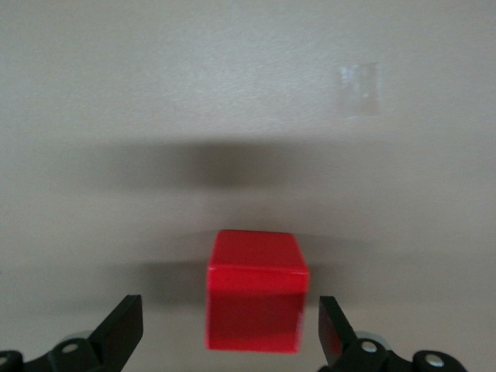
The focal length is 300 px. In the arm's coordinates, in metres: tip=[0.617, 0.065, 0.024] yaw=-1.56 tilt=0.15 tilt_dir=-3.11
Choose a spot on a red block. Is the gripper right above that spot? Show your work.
Red block: pixel (257, 277)
Where the gripper would land: (231, 302)
Offset right in the picture ≈ 0.014 m
Offset up in the picture ≈ 0.022 m
Picture right, in the arm's axes = (cos(yaw), sin(yaw)) = (cos(-1.56), sin(-1.56)) = (0.011, -1.000)
Picture up, in the arm's axes = (-sin(yaw), cos(yaw)) = (1.000, 0.011)
Move = offset right · picture right + offset up · picture up = 0.014 · (0.011, -1.000) + 0.022 · (1.000, 0.011) = (0.022, -0.014) m
Target = tip + move = (0.617, 0.065) + (0.022, -0.014) = (0.639, 0.051) m
Distance to move = √(0.022² + (-0.014)²) = 0.026 m
Lined up (within 0.02 m)? 0.026 ≥ 0.02, so no
